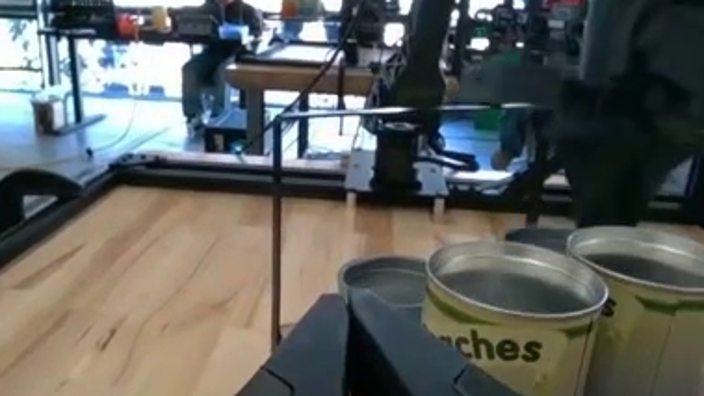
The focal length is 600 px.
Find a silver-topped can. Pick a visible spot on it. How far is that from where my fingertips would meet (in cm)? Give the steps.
Where the fingertips would meet: at (343, 317), depth ≈ 11.0 cm
Silver-topped can: at (508, 324), depth ≈ 21.7 cm
Ahead = object depth - fingertip depth = 21.7 - 11.0 = 10.7 cm
Right of the fingertips ≈ 7.0 cm
Down from the fingertips ≈ 2.1 cm
Total distance = √(ahead² + right² + down²) = √(10.7² + 7.0² + 2.1²) = 13.0 cm
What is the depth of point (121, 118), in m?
4.15
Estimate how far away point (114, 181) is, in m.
0.80
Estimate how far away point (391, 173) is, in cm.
76.0
